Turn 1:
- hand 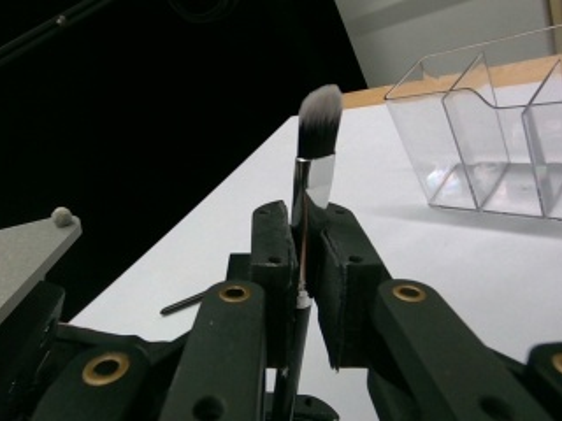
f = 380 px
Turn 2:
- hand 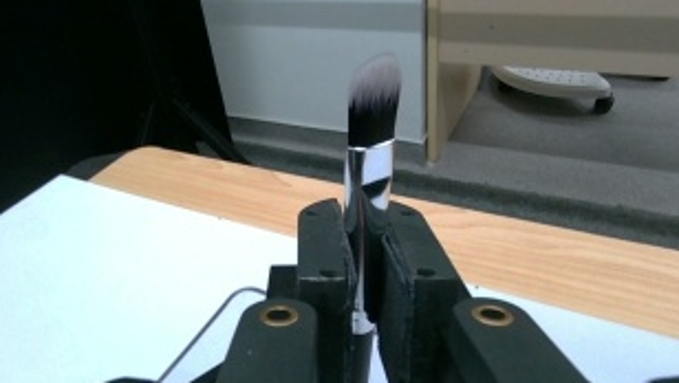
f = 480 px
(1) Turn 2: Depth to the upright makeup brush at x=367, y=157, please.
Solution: Around 9.2cm.
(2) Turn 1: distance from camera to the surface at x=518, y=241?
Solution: Around 24.8cm.
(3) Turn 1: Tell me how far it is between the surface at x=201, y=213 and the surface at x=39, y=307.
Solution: Around 41.1cm.
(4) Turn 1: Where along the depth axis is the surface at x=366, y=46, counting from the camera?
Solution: Around 162.0cm.
